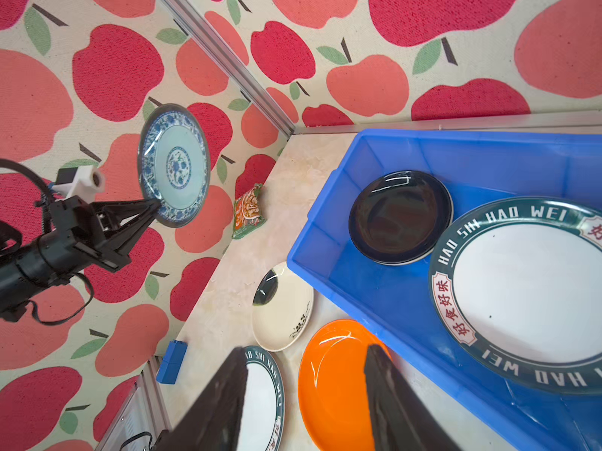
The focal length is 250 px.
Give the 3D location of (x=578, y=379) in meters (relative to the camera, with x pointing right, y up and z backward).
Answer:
(0.228, -0.118, -0.208)

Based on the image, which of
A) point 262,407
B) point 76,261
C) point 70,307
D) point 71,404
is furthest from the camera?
point 71,404

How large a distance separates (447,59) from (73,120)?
0.688 m

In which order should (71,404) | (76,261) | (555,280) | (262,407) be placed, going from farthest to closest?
1. (71,404)
2. (262,407)
3. (76,261)
4. (555,280)

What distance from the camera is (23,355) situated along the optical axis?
54.6cm

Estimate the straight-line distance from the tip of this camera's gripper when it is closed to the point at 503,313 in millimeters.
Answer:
273

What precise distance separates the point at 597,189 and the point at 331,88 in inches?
18.21

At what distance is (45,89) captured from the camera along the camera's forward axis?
1.537 ft

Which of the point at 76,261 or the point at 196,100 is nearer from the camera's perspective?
the point at 76,261

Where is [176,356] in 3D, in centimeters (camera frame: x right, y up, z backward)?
(-28.9, -28.4, -60.3)

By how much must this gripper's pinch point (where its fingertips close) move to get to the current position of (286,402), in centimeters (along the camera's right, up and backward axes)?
(-2.2, -21.0, -30.6)

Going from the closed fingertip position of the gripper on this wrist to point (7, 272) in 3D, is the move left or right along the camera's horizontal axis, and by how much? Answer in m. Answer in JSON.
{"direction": "left", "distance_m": 0.333}

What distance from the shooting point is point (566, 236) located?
25.6 centimetres

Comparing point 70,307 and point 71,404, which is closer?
point 70,307

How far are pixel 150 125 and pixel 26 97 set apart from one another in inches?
12.55

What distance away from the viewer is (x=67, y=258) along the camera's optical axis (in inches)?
12.32

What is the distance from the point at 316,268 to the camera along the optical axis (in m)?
0.422

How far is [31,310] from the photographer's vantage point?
0.533m

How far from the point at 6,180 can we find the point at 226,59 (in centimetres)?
50.3

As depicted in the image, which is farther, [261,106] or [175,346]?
[261,106]

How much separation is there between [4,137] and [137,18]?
1.077ft

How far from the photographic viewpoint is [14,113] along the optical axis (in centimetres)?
45.3

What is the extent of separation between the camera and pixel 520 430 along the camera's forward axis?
175 mm

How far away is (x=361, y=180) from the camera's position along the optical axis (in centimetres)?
43.5

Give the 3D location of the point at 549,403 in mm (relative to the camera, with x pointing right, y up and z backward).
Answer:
(227, -152, -233)

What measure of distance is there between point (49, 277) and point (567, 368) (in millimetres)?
545

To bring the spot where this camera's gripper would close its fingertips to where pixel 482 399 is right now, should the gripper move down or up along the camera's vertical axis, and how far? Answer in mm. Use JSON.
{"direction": "down", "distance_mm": 79}
